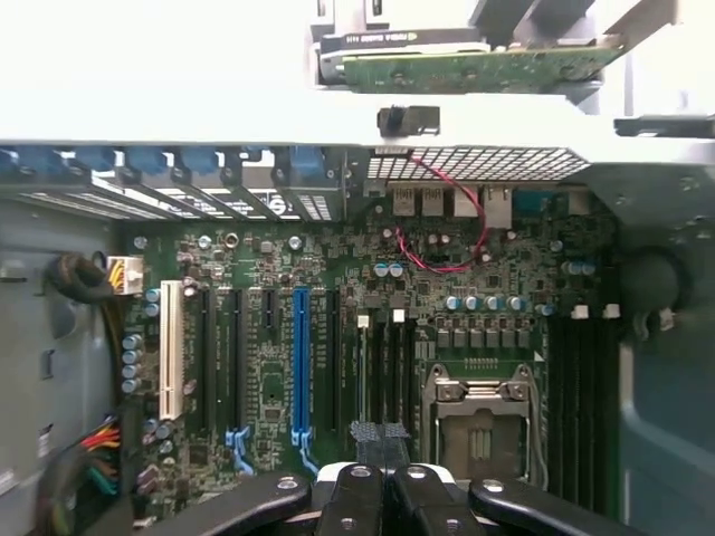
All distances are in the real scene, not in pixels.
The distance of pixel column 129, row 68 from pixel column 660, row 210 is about 13.1 inches.
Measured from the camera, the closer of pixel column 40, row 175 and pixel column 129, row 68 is pixel column 40, row 175.
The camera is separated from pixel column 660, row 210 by 8.3 inches.
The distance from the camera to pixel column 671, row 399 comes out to 9.8 inches.
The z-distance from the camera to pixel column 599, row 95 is 11.5 inches.
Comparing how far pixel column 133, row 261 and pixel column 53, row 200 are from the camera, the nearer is pixel column 53, row 200.
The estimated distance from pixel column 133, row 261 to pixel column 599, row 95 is 12.7 inches.
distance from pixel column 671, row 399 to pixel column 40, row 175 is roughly 13.2 inches
